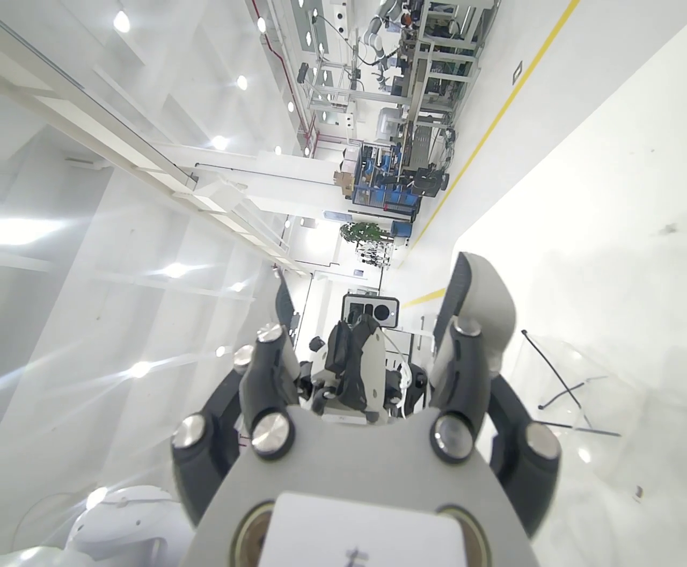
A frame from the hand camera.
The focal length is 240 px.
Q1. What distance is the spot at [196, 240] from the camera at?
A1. About 525.4cm

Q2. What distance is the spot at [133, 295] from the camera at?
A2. About 413.7cm

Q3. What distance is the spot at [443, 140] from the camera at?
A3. About 385.9cm

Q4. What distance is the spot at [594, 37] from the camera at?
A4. About 118.2cm

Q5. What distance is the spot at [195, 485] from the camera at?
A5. About 6.0cm

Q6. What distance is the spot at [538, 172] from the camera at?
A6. About 38.9cm

